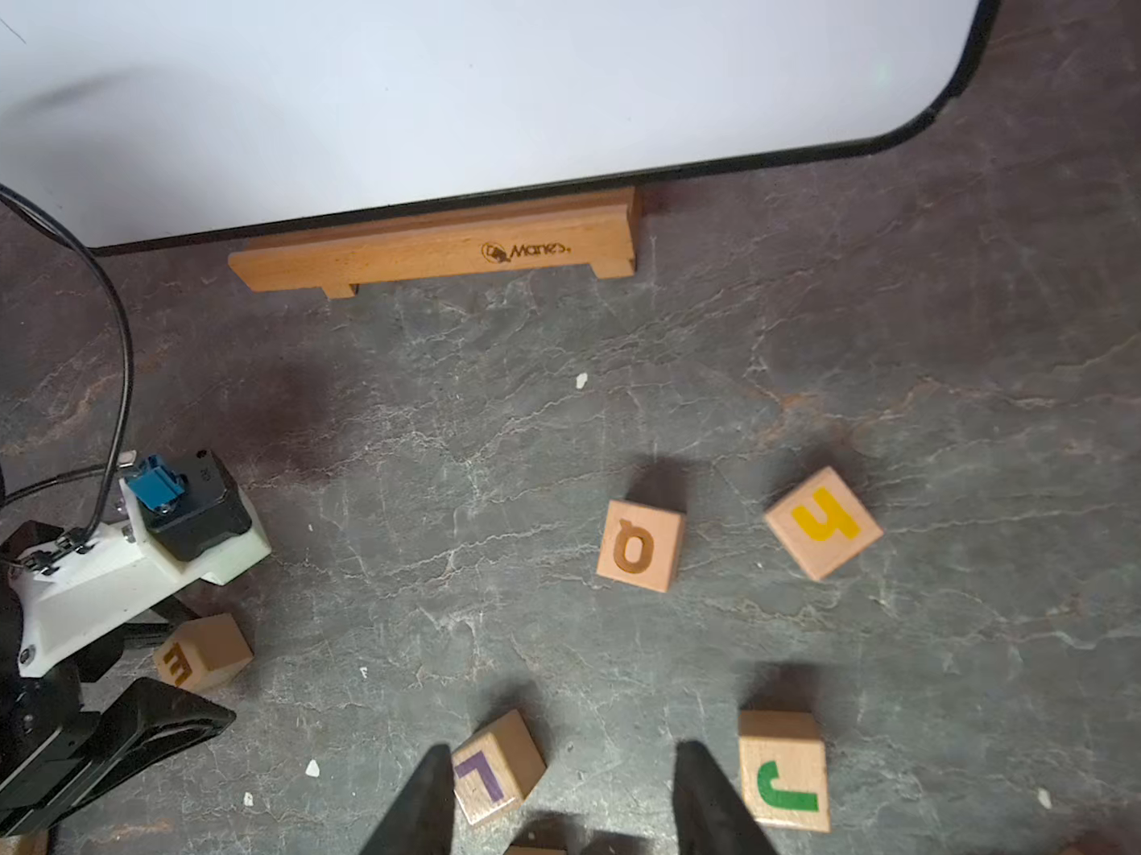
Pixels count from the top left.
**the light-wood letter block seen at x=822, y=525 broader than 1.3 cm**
Yes.

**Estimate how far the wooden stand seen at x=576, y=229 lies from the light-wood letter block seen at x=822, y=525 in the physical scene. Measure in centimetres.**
13.7 cm.

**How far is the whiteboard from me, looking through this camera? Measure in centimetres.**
21.8 cm.

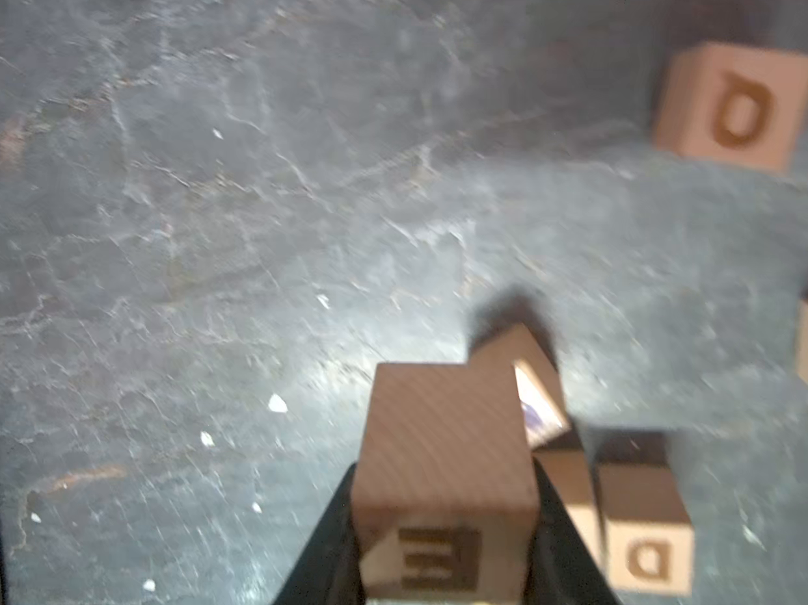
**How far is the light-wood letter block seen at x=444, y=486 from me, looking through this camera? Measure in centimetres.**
7.6 cm.

